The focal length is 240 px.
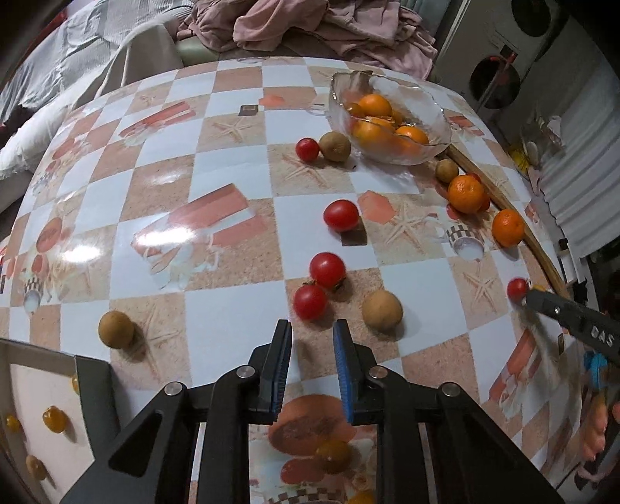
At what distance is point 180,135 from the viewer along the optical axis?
190mm

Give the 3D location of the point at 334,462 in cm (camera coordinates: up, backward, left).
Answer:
(-10.8, -9.8, -1.2)

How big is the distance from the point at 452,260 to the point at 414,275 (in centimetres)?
4.5

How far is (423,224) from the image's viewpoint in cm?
18.5

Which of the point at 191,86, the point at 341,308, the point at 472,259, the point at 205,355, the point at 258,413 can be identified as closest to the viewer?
the point at 258,413

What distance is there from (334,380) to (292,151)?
18.5 centimetres

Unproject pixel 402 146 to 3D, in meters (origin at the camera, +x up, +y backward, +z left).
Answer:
(0.096, -0.167, -0.073)

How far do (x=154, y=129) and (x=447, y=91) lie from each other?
50.0cm

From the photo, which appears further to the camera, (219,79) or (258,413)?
(219,79)

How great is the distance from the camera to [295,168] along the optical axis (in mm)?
187

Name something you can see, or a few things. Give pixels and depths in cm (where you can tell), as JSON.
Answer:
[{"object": "pale box", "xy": [23, 387]}, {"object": "checked table", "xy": [232, 163], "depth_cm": 18.2}, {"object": "red tomato", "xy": [310, 302], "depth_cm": 13.1}, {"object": "glass bowl", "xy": [337, 89]}]

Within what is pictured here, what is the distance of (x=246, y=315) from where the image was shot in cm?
14.0

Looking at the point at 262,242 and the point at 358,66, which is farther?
the point at 358,66

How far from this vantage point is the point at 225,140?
192 millimetres

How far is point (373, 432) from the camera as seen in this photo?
0.12 metres

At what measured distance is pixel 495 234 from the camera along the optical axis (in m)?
0.19

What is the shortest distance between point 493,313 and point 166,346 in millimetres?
255

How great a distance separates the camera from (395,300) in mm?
137
